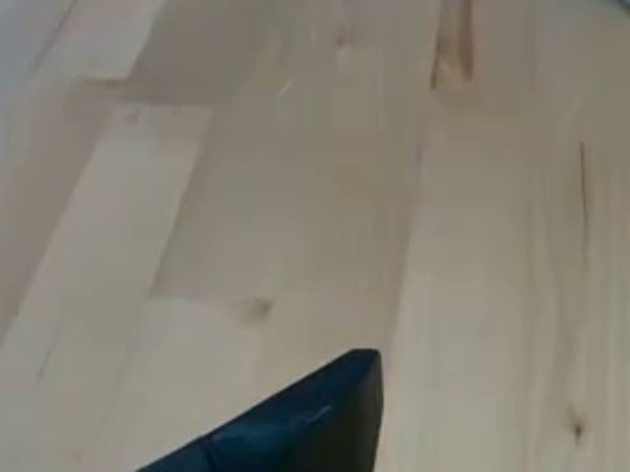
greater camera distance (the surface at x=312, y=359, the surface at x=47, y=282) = surface at x=47, y=282
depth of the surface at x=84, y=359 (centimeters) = 28.6
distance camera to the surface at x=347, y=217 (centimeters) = 30.2
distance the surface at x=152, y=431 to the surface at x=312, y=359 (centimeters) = 5.6
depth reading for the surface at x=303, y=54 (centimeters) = 36.4
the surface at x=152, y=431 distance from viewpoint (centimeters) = 26.4
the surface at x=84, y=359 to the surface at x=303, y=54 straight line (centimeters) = 16.7
